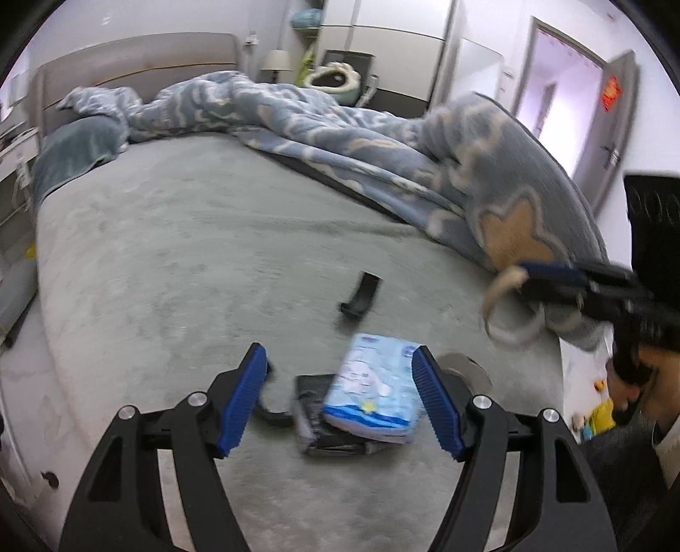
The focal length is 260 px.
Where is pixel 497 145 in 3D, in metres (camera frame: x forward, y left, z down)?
(0.228, -0.183, -0.156)

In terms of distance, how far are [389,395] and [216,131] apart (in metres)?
0.93

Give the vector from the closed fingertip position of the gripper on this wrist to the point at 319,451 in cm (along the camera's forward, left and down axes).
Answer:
(0.3, 1.1, 6.8)

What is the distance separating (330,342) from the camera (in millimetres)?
211

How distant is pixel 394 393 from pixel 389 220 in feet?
0.93

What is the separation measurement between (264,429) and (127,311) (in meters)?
0.18

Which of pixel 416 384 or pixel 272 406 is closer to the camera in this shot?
pixel 416 384

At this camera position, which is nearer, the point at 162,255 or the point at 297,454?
the point at 297,454

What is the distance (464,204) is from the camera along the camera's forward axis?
1.057 ft

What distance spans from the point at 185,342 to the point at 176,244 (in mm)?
147

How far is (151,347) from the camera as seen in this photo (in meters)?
0.17

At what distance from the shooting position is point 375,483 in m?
0.13

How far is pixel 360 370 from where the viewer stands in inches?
6.29

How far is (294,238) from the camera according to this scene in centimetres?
31.1

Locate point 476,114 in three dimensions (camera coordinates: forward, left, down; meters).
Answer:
(0.243, -0.174, -0.210)

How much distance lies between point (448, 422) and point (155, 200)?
1.550 feet

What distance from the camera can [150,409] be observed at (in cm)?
13.8

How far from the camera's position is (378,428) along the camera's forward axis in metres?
0.13

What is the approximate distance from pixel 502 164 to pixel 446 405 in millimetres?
276

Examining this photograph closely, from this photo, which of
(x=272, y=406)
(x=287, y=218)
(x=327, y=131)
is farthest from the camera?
(x=327, y=131)

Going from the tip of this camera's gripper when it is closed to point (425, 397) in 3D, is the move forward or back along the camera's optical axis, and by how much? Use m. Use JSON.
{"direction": "back", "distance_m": 0.035}

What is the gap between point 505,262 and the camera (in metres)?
0.27

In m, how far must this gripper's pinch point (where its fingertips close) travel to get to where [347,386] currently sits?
0.04

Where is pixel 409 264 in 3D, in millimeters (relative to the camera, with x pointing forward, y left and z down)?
(306, -87, -21)

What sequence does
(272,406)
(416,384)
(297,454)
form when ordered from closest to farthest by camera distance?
1. (416,384)
2. (297,454)
3. (272,406)

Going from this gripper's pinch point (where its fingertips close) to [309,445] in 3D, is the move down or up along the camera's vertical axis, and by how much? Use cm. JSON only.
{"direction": "down", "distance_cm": 6.4}

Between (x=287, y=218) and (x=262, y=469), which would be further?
(x=287, y=218)
